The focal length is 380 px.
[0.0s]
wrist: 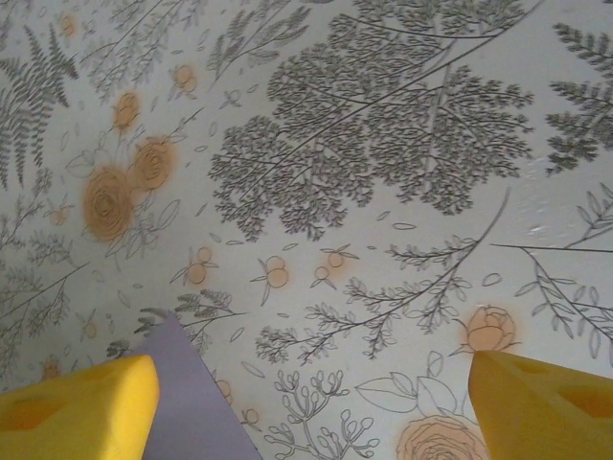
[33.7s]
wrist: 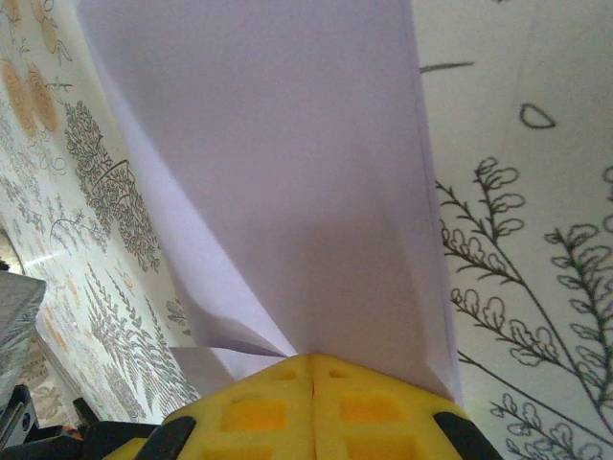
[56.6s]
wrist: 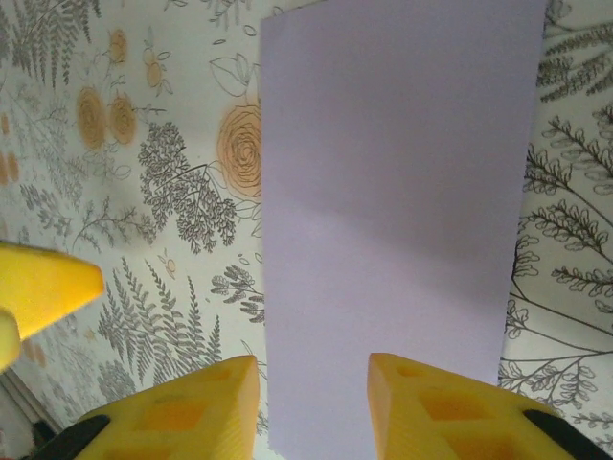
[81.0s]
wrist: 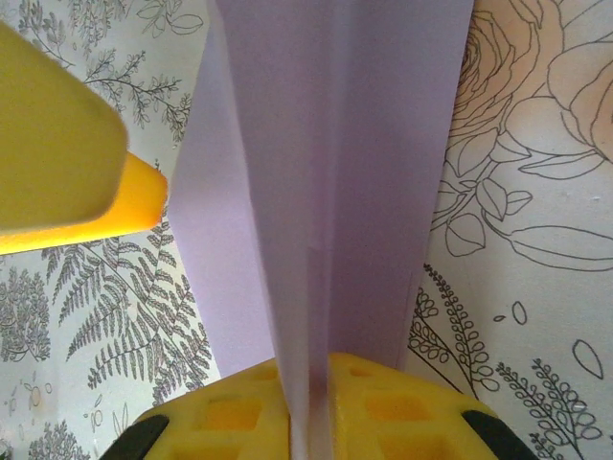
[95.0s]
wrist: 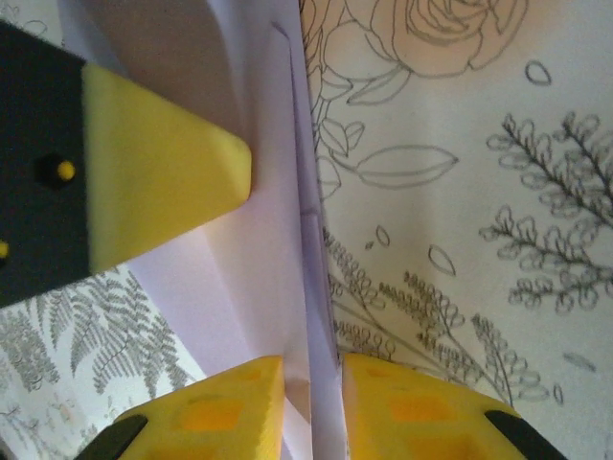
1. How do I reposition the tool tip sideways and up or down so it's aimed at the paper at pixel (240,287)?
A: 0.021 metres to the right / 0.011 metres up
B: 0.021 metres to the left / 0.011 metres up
B
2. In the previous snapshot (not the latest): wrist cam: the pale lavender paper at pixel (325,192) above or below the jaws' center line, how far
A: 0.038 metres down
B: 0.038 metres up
B
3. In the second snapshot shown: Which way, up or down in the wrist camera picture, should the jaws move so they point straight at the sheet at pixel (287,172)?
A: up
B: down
A
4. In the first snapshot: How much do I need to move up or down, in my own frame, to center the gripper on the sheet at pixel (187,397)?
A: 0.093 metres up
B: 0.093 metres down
B
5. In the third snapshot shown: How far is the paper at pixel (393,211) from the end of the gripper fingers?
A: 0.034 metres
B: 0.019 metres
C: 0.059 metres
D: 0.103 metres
C
